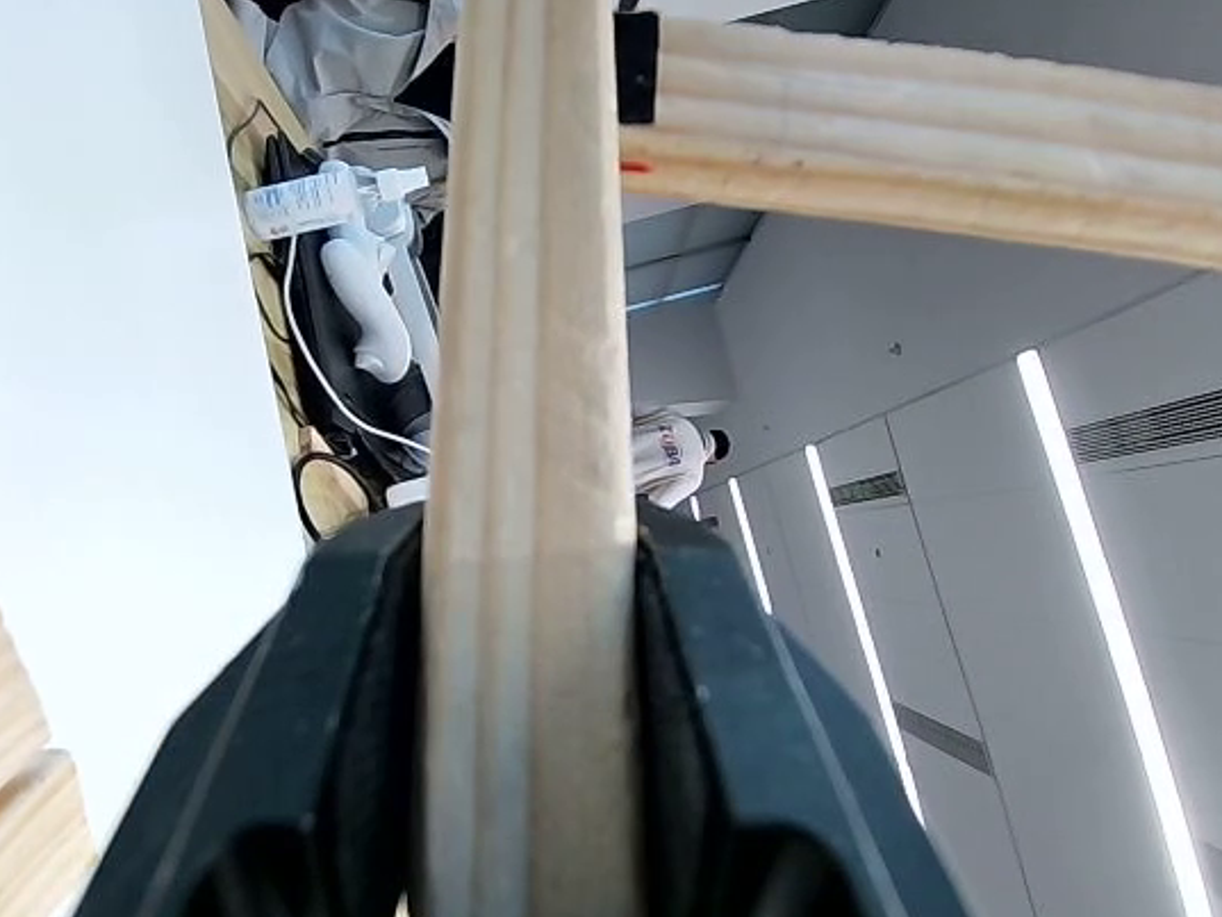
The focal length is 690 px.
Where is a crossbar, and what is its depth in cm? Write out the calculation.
Position in the image: (522, 456)
Opposite edges: (436, 432), (629, 428)
Size in the image = sqrt((629 - 436)^2 + (432 - 428)^2) = 193 px
Real size: about 2.3 cm
Depth = focal length * real size / size in the image = 690 * 2.3 / 193 = 8.2 cm
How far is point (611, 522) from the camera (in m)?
0.075
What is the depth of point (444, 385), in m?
0.084
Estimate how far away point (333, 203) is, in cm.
53.5
